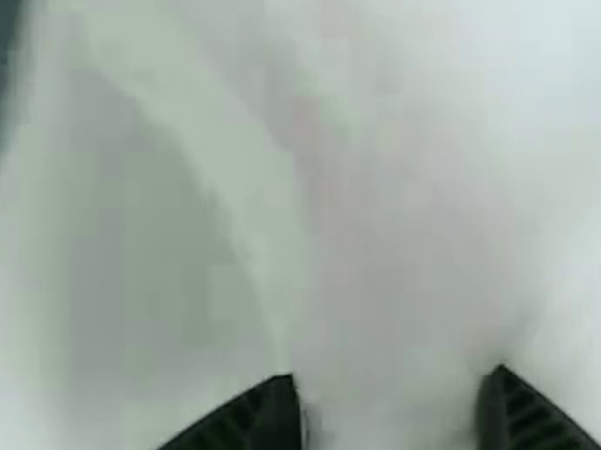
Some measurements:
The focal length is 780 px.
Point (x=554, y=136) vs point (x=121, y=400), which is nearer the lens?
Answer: point (x=554, y=136)
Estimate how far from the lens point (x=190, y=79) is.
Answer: 12.8 cm
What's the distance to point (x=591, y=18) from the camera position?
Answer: 11.8 cm
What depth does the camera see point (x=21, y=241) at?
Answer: 14.0 cm
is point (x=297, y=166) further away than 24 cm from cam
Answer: no
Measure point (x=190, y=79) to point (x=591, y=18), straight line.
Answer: 6.3 cm
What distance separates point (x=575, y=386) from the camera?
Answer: 12.6 cm
